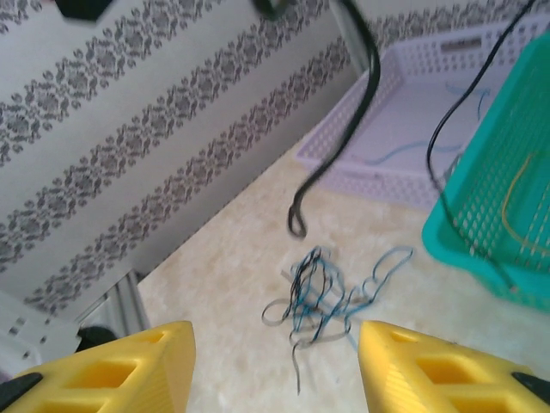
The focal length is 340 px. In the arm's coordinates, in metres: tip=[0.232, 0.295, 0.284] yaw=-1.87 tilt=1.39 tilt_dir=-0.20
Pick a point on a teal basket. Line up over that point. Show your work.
Teal basket: at (507, 224)
Spot straight below the gripper: below the picture
Offset right in the picture ≈ 0.146 m
Offset up in the picture ≈ 0.213 m
Picture right, in the arm's axes = (cos(yaw), sin(yaw)) = (cos(-1.87), sin(-1.87)) = (-0.295, -0.956)
Picture up, in the arm's axes = (-sin(yaw), cos(yaw)) = (0.956, -0.295)
Move = offset right · picture right + offset up · picture up = 0.146 · (-0.295, -0.956) + 0.213 · (0.956, -0.295) = (0.161, -0.202) m
New position = tip + move = (0.232, 0.295) + (0.161, -0.202) = (0.393, 0.093) m
Distance to move = √(0.161² + (-0.202)²) = 0.258 m
Lined up before the move (within 0.02 m)? 0.258 ≥ 0.02, so no
